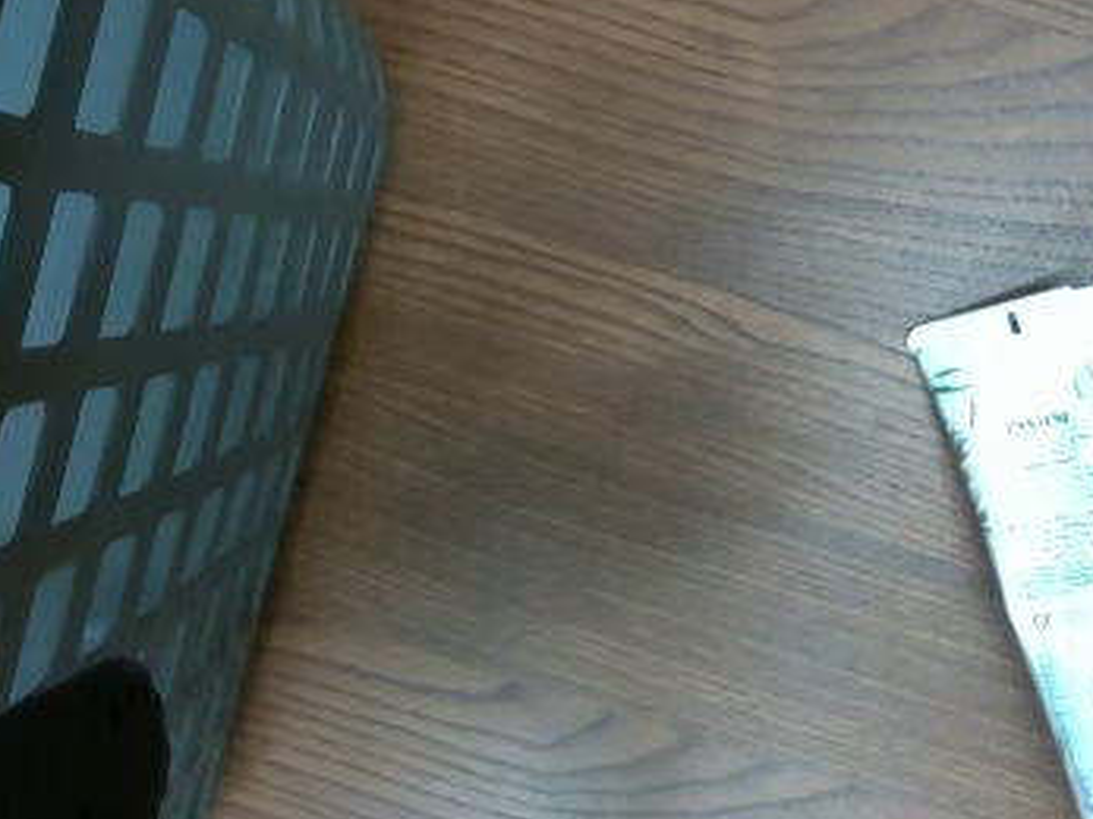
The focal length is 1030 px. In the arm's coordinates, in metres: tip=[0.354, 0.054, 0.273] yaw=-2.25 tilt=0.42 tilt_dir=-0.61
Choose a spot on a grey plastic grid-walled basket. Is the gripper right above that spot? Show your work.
Grey plastic grid-walled basket: pixel (105, 269)
Spot straight below the gripper: (701, 417)
Error right in the picture ≈ -0.104 m
Error up in the picture ≈ 0.045 m
Picture right, in the arm's axes = (cos(yaw), sin(yaw)) = (cos(-2.25), sin(-2.25)) = (-0.628, -0.778)
Picture up, in the arm's axes = (-sin(yaw), cos(yaw)) = (0.778, -0.628)
Move = error right × picture right + error up × picture up = -0.104 × (-0.628, -0.778) + 0.045 × (0.778, -0.628) = (0.100, 0.053) m
Goal = tip + move = (0.354, 0.054) + (0.100, 0.053) = (0.454, 0.107) m
Length of the move = √(0.100² + 0.053²) = 0.113 m
Lined up (within 0.02 m)? 0.113 ≥ 0.02, so no
